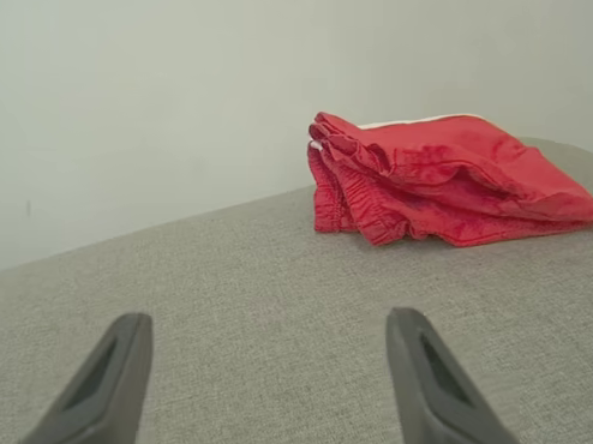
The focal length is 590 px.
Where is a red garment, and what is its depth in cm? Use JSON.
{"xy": [419, 179], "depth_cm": 33.1}
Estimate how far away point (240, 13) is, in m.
0.572
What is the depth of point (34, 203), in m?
0.615
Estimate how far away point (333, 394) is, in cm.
26.3
